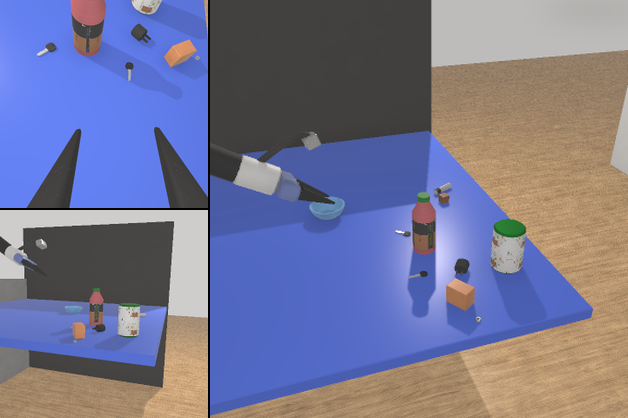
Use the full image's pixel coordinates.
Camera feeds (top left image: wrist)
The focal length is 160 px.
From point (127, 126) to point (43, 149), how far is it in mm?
161

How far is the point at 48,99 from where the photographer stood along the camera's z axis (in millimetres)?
326

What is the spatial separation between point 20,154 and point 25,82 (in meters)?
0.134

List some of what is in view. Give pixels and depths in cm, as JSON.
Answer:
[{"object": "key", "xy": [129, 69], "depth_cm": 36.5}, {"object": "block", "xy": [179, 53], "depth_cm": 34.5}, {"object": "plug", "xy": [140, 33], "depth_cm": 37.3}, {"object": "bottle", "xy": [88, 25], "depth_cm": 27.8}]

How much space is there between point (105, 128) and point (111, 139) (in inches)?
0.97

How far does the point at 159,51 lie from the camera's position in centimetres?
39.5

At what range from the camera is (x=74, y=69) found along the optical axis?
13.85 inches

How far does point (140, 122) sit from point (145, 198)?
0.140 m

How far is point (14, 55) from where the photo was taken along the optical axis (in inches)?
13.58

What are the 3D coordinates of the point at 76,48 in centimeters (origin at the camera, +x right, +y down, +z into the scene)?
(-5.8, -11.9, 35.7)

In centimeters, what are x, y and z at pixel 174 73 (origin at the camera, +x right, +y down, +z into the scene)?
(17.2, -7.5, 38.1)

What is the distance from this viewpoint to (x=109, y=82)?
0.353 meters

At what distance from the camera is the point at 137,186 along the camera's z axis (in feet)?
0.972

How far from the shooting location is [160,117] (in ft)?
1.125

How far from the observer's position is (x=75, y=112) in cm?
32.5
